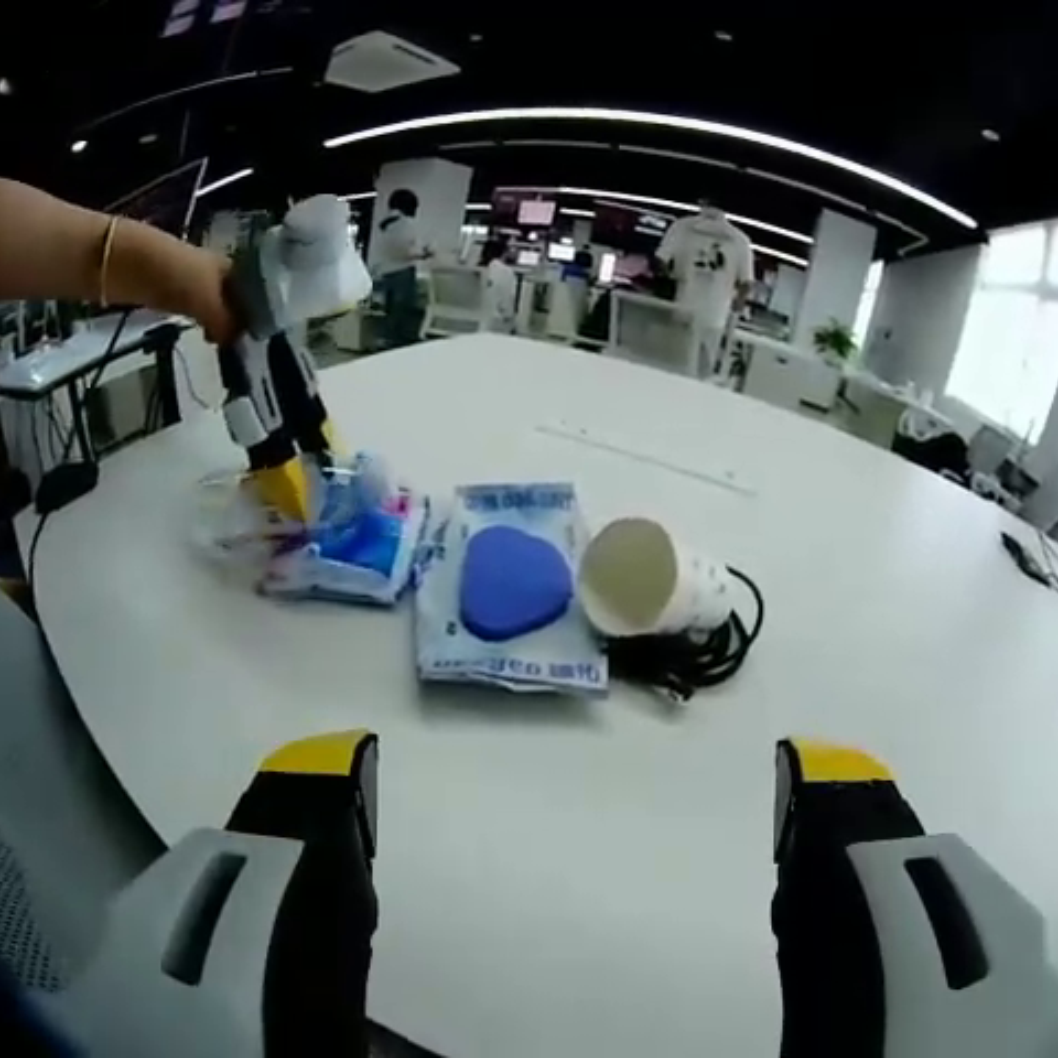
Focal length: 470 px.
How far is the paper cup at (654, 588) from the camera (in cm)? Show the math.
Real size ≈ 6.0 cm
Opposite edges: (654, 523), (654, 633)
Apparent size = 633 − 523 = 110 px
Distance = focal length × real size / apparent size = 470 × 6.0 / 110 = 25.6 cm
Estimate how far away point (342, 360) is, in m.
3.49
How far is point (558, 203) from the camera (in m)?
2.93
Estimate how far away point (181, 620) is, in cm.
22.6
